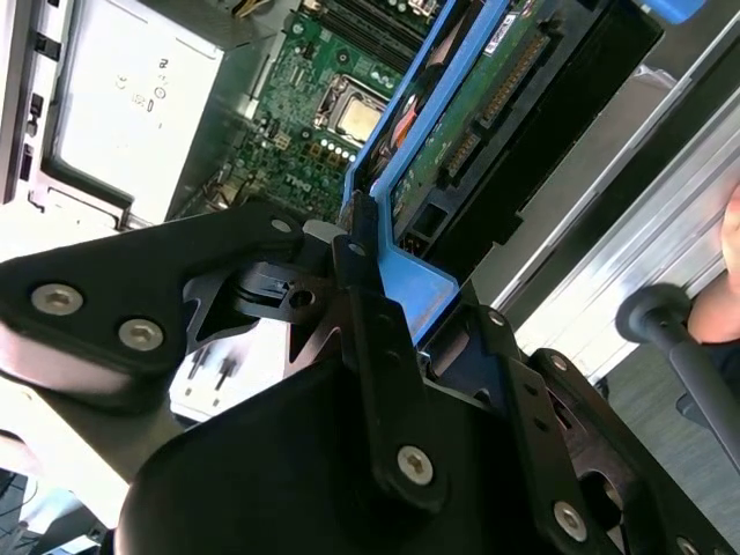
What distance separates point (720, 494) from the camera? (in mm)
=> Around 2039mm.
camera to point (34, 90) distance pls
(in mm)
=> Around 264mm.
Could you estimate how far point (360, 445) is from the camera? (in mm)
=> Around 66mm.
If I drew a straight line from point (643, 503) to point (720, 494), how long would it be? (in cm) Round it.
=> Around 265cm.
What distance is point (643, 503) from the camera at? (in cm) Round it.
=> Around 9cm.
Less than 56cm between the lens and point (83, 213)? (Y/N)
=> Y.
